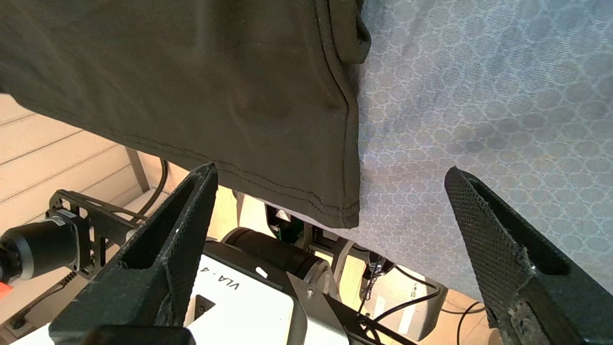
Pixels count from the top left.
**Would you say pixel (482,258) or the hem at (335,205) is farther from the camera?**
hem at (335,205)

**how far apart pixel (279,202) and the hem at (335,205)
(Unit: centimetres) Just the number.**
4.3

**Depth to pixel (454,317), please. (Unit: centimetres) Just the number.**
97.8

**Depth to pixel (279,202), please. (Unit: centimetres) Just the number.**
20.5

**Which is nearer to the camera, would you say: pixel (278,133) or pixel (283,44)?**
pixel (283,44)

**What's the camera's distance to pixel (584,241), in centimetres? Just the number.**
12.1

